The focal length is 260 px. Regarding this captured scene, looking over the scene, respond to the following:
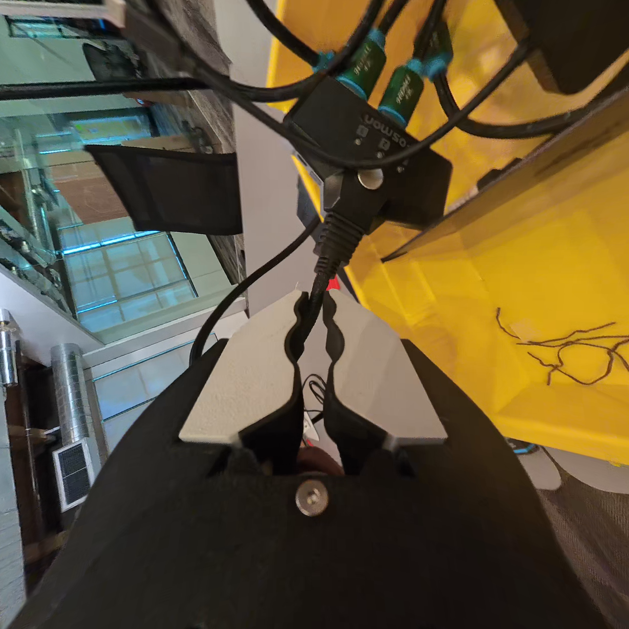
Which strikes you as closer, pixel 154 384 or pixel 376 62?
pixel 376 62

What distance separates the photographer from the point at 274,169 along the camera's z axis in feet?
1.57

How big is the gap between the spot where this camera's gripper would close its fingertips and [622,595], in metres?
1.65

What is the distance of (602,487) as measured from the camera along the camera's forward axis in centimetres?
19.0

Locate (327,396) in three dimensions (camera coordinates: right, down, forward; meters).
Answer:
(0.004, 0.023, 0.074)

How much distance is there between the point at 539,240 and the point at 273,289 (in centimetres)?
67.0

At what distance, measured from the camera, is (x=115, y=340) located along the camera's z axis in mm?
4468

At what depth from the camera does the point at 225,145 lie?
2.74m

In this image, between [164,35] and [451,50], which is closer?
[164,35]

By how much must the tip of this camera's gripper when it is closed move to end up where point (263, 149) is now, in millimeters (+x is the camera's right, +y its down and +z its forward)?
(-94, -292, 341)

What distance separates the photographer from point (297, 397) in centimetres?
7.2

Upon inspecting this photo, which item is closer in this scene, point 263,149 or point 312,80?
point 312,80

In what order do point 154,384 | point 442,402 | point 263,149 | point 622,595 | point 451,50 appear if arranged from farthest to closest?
point 154,384
point 622,595
point 263,149
point 451,50
point 442,402

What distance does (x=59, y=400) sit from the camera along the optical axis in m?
3.53

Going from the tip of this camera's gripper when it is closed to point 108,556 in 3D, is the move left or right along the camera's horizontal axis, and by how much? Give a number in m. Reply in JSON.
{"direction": "left", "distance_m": 0.033}

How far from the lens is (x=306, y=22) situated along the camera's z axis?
0.14 metres

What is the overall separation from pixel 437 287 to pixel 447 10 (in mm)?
171

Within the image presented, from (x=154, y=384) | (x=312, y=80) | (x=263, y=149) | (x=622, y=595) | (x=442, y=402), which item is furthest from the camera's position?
(x=154, y=384)

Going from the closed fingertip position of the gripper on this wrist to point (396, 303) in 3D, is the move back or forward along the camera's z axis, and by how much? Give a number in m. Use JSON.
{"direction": "forward", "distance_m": 0.047}

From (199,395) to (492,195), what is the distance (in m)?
0.17

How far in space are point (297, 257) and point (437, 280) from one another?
377 mm

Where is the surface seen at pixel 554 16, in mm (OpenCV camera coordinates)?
(112, -139, 123)

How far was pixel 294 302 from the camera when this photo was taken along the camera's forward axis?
11.3 cm

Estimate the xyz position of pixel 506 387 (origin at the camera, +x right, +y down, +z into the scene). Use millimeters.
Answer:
(145, 55, 198)

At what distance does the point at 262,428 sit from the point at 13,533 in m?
3.47

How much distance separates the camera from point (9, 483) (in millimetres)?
2181

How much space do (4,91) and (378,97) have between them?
1680mm
